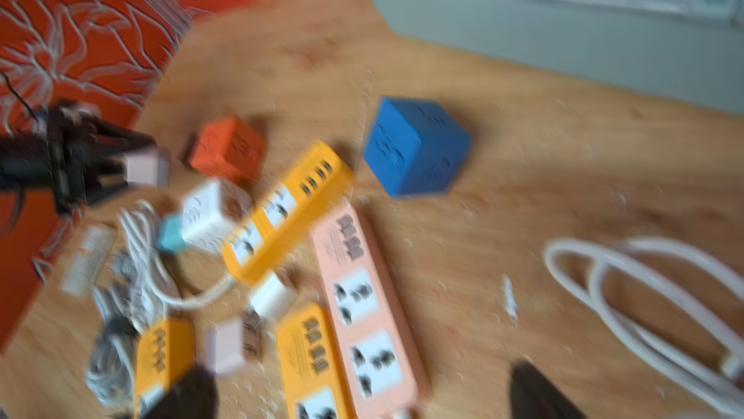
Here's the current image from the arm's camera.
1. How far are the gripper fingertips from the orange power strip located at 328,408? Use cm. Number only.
19.6
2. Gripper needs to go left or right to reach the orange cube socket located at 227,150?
left
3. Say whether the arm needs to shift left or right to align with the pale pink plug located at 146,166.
left
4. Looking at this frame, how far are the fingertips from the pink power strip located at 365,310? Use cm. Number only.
19.0
